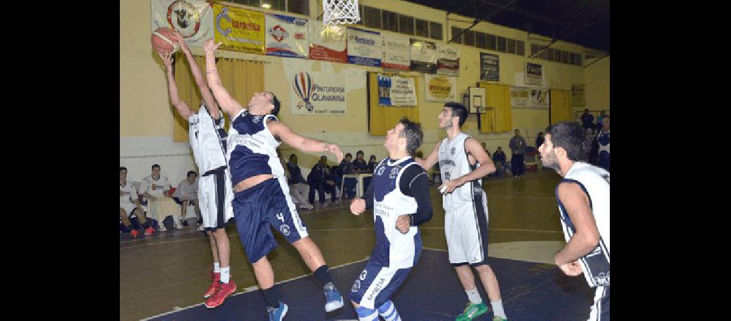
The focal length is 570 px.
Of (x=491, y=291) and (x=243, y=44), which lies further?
(x=243, y=44)

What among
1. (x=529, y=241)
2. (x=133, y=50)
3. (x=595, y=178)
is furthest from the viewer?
(x=133, y=50)

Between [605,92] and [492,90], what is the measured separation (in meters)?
8.24

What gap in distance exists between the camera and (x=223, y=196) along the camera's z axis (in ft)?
18.2

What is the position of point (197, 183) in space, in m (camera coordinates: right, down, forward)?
(-3.34, 0.46, 11.23)

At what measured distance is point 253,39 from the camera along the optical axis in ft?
44.1

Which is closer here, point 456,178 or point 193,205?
point 456,178

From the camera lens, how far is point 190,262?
7.43 metres

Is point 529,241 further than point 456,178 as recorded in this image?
Yes

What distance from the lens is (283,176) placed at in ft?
15.5

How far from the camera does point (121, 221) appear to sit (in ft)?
32.8

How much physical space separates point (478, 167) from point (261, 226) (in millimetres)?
1789

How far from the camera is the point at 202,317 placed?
495 cm

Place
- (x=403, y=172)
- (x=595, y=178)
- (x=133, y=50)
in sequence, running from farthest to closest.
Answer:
(x=133, y=50), (x=403, y=172), (x=595, y=178)

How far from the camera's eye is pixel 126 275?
6840 millimetres

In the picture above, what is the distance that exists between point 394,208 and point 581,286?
2960mm

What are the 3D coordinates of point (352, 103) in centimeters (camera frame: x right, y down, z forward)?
(-36, -163, 1609)

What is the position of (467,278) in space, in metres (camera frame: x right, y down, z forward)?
(0.84, 0.97, 4.67)

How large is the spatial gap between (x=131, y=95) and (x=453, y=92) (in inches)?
452

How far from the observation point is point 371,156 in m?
15.6

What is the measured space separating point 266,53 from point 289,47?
2.46 ft

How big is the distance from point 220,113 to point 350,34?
1056cm

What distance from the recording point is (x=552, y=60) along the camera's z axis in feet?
82.8
